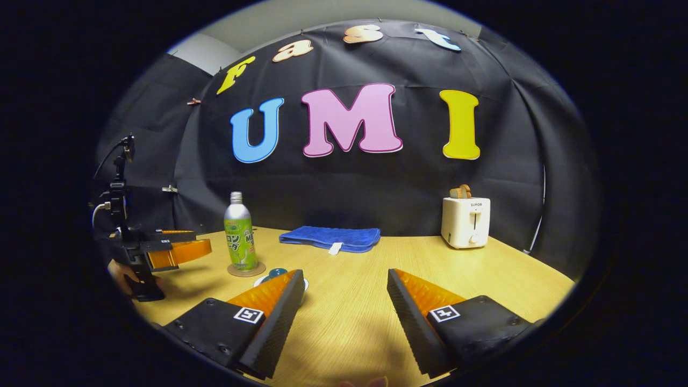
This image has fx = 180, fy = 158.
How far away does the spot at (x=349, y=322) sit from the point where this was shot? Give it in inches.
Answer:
7.1
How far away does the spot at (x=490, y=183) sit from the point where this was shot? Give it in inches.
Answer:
18.4
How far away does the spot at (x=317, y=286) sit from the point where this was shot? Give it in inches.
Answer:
11.8
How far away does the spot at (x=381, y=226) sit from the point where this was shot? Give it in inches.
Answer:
25.7
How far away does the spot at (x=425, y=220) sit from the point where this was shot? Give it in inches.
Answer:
23.5
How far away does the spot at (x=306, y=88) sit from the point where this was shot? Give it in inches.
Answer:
24.4
